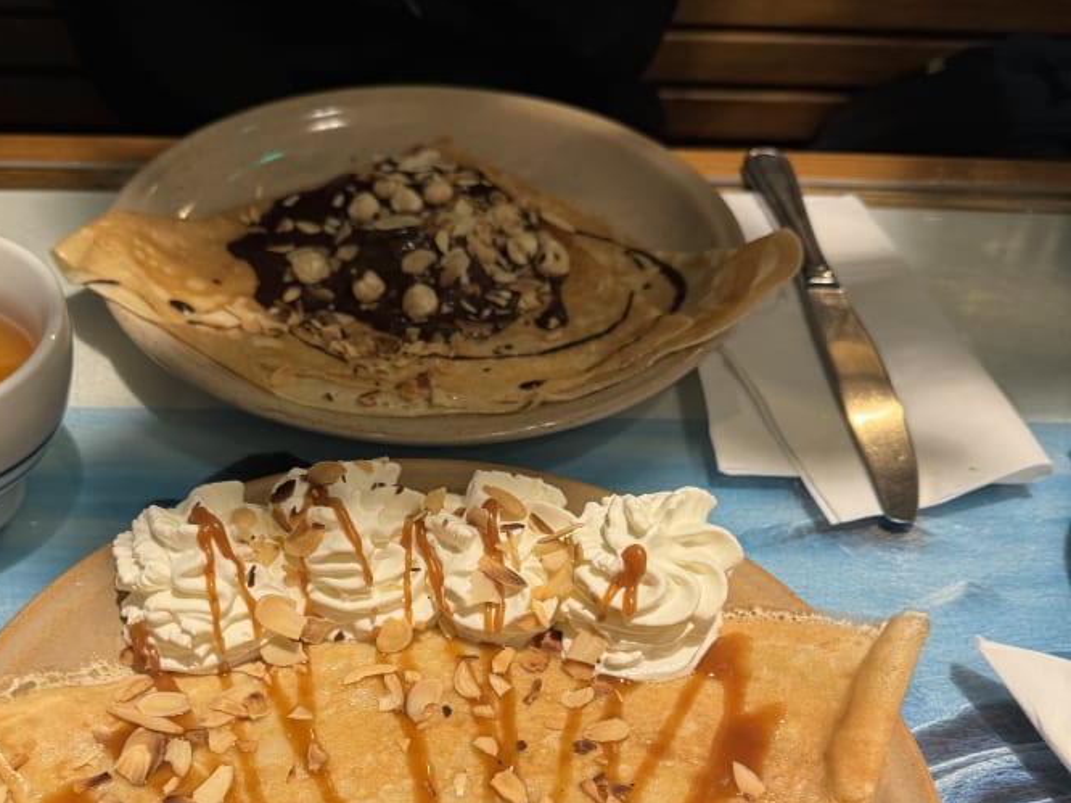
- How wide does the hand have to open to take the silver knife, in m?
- roughly 0.018 metres
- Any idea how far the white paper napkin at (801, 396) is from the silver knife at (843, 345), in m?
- roughly 0.030 metres
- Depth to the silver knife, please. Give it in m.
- roughly 0.598 metres
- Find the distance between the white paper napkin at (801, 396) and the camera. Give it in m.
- roughly 0.585 metres
